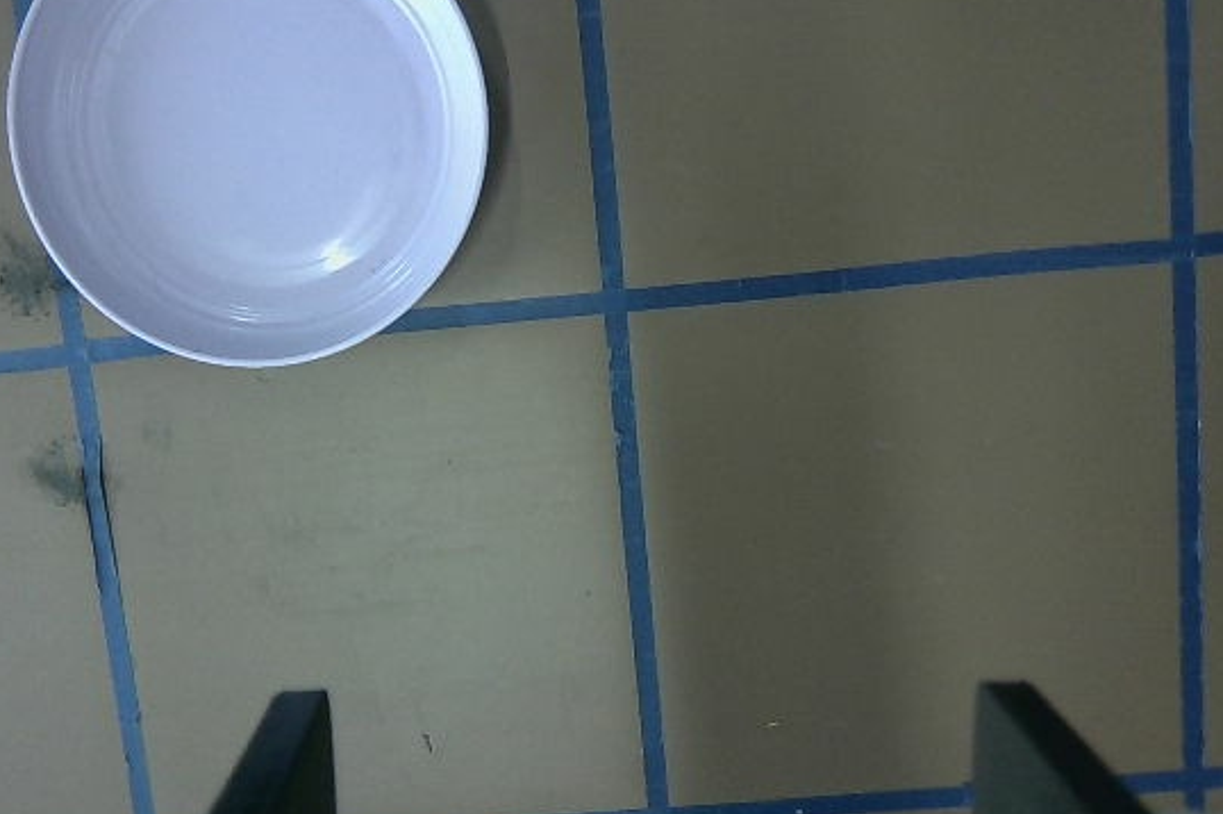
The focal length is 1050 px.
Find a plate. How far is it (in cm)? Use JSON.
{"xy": [246, 92], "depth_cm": 45.1}
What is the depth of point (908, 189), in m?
0.45
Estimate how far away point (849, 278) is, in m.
0.45
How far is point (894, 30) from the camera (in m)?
0.44
